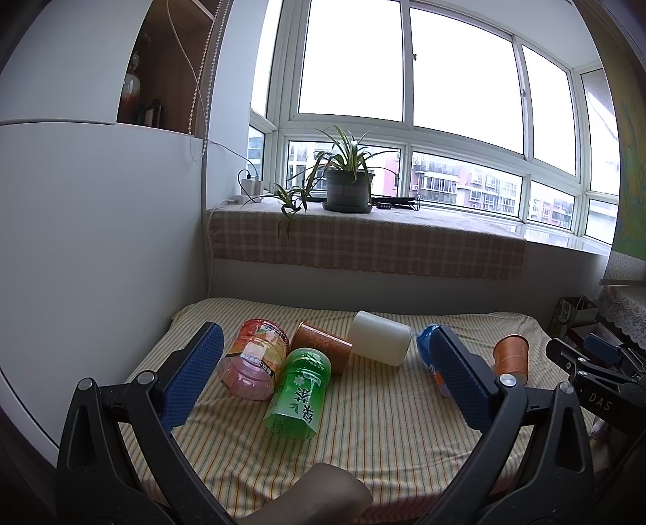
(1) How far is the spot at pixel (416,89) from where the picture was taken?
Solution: 1116 mm
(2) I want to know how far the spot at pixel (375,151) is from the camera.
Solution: 1235 mm
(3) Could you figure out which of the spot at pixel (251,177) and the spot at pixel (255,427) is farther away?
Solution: The spot at pixel (251,177)
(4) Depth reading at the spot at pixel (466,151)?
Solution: 1157 mm
